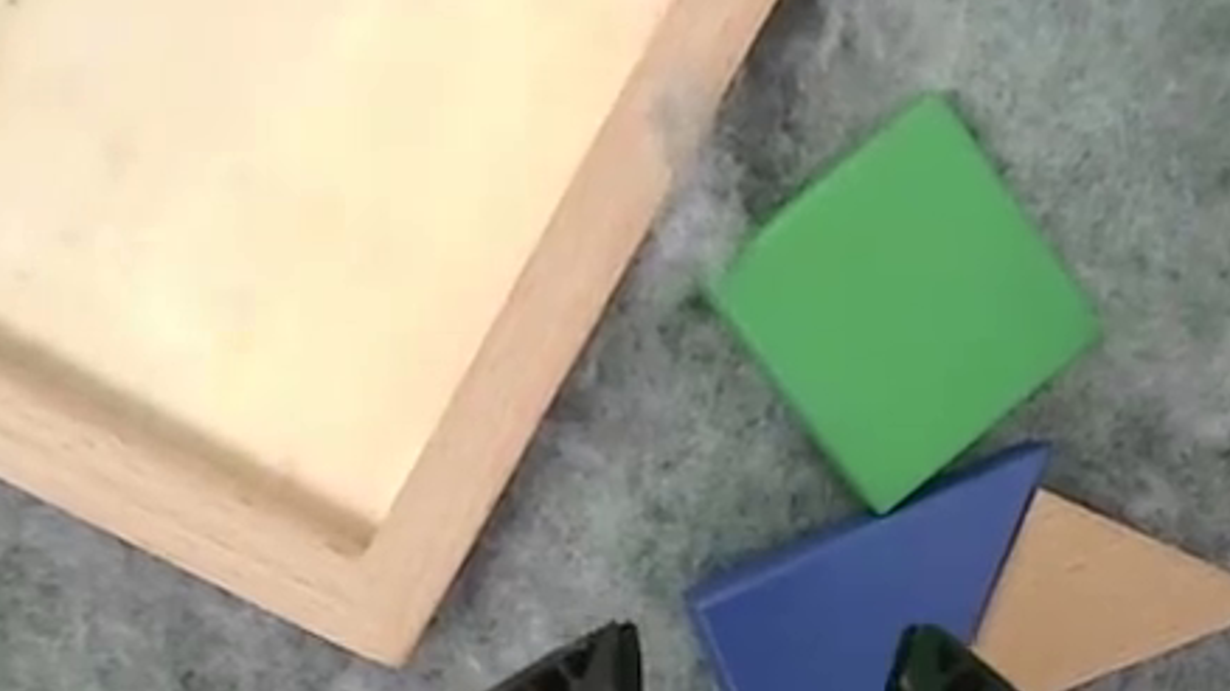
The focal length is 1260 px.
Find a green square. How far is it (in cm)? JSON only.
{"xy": [902, 299], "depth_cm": 15.1}
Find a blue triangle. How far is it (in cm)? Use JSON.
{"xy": [801, 627], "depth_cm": 15.3}
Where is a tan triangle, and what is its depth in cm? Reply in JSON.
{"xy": [1093, 599], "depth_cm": 15.6}
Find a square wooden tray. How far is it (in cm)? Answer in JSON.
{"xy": [251, 127], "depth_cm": 14.8}
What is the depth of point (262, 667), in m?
0.154
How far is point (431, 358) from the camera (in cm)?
15.2
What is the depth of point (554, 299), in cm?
15.1
